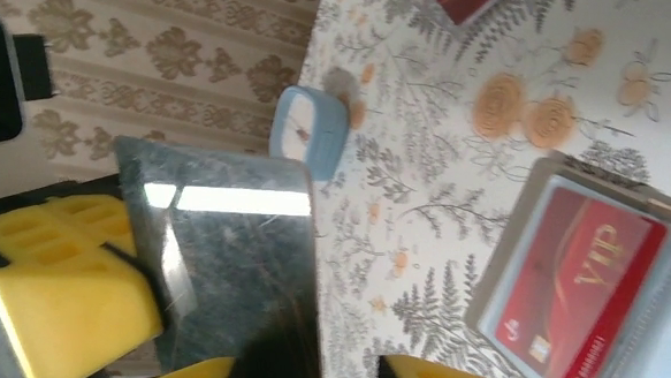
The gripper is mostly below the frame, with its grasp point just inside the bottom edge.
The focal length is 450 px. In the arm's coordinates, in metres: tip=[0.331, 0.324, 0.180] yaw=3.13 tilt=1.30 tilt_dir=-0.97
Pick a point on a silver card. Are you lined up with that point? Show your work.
Silver card: pixel (228, 263)
Where the gripper would land if lowered straight down: (311, 376)
Error right in the image ~ 0.009 m, after correcting for the viewing angle (in raw pixels, the point is left of the landing spot)
Error up in the image ~ 0.019 m
Image right, in the arm's axes = (cos(yaw), sin(yaw)) = (cos(3.13), sin(3.13)) = (-1.000, 0.012)
Image up, in the arm's axes = (-sin(yaw), cos(yaw)) = (-0.012, -1.000)
Move = error right * image right + error up * image up = 0.009 * (-1.000, 0.012) + 0.019 * (-0.012, -1.000) = (-0.009, -0.019) m
Goal = tip + move = (0.331, 0.324) + (-0.009, -0.019) = (0.322, 0.305) m
Distance to move = sqrt((-0.009)**2 + (-0.019)**2) = 0.021 m
Lined up (within 0.02 m)? 0.021 >= 0.02, so no
